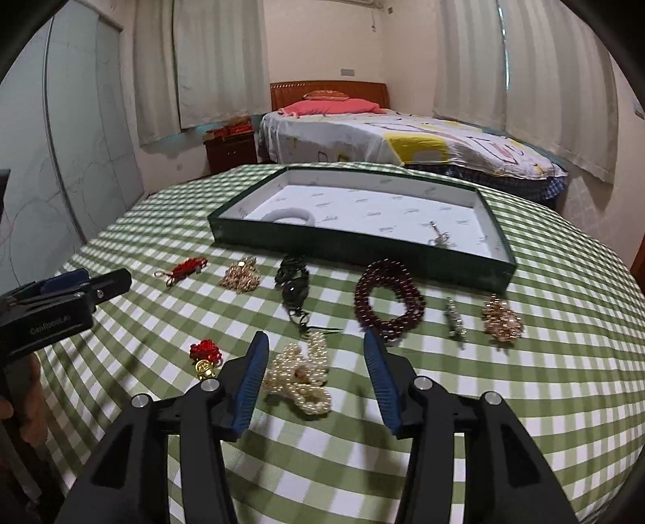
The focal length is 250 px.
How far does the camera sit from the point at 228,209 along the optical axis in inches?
12.00

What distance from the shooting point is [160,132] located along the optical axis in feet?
5.785

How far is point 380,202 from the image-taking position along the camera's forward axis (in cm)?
34.5

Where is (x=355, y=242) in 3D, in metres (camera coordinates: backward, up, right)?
(-0.216, 0.030, 0.036)

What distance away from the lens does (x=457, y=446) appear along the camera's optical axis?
9.9 centimetres

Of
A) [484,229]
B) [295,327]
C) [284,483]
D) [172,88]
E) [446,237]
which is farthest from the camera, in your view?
[172,88]

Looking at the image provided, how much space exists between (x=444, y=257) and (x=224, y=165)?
2.263m

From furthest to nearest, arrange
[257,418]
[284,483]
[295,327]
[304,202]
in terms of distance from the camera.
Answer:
[304,202], [295,327], [257,418], [284,483]

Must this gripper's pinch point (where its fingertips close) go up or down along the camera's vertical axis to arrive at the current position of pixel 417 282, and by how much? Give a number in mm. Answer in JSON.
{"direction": "up", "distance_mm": 31}

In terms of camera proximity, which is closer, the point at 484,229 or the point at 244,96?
the point at 484,229

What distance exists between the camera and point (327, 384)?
14.4 cm

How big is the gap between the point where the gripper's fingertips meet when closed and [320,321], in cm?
5.6

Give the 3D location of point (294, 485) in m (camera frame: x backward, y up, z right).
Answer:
(-0.095, -0.109, -0.011)

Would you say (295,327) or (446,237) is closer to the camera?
(295,327)

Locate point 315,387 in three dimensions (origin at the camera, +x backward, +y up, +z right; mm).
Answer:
(-131, -63, 1)

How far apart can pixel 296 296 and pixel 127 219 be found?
1.589ft

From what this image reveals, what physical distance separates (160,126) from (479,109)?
2.813m

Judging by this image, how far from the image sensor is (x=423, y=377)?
76 mm

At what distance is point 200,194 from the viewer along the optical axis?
1.521 feet

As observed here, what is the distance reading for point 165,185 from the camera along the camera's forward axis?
2196 mm

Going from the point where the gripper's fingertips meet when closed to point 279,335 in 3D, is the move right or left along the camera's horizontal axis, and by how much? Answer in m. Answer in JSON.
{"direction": "left", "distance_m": 0.027}

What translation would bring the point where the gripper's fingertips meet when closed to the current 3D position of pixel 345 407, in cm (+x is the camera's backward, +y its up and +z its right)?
(-0.2, -4.1, 1.7)

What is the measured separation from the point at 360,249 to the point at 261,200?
213 millimetres

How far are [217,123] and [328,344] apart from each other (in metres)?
2.577

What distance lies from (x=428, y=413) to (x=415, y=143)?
0.690 metres

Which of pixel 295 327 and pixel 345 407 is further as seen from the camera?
pixel 295 327

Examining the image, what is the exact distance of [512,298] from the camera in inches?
7.13
